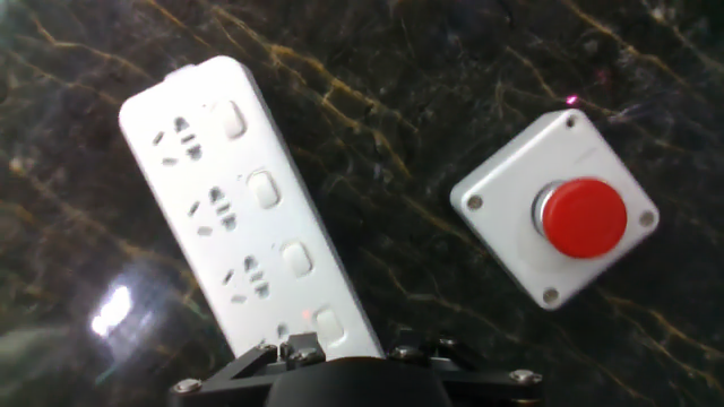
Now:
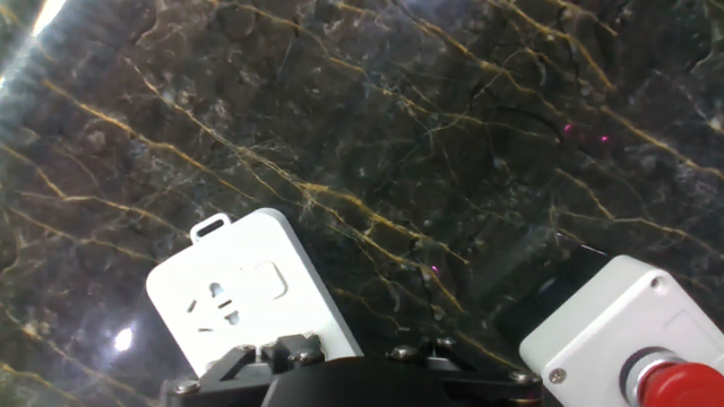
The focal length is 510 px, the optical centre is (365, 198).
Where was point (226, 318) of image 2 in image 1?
[189, 151]
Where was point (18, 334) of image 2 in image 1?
[6, 167]
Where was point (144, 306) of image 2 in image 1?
[118, 149]
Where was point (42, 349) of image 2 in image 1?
[26, 184]
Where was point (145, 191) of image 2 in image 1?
[127, 42]
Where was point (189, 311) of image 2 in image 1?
[156, 143]
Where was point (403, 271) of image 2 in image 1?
[357, 136]
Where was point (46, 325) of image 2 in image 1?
[31, 161]
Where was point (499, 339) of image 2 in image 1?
[441, 204]
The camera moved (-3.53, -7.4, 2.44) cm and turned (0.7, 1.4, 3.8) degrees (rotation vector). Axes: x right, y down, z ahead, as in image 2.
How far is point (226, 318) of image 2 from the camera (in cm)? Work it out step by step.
Same point in image 1: (189, 151)
Lens distortion: small
Without the rotation = (189, 151) rotated by (-0.7, -1.4, -3.8) degrees = (173, 169)
Shift in y = 169 - 318 = -149 px
Pixels from centre = 169 - 198 = -29 px
Depth = (focal length * move down - pixels from centre * move ahead) / shift = (510 * (-7.4) - (-29) * 2.44) / (-149) = (-3774 - (-70.76)) / (-149) = -3703.24 / (-149) = 24.9 cm
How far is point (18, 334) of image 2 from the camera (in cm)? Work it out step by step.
Same point in image 1: (6, 167)
Lens distortion: small
Without the rotation = (6, 167) rotated by (-0.7, -1.4, -3.8) degrees = (-14, 197)
Shift in y = 197 - 334 = -137 px
Pixels from centre = 197 - 198 = -1 px
Depth = (focal length * move down - pixels from centre * move ahead) / shift = (510 * (-7.4) - (-1) * 2.44) / (-137) = (-3774 - (-2.44)) / (-137) = -3771.56 / (-137) = 27.5 cm
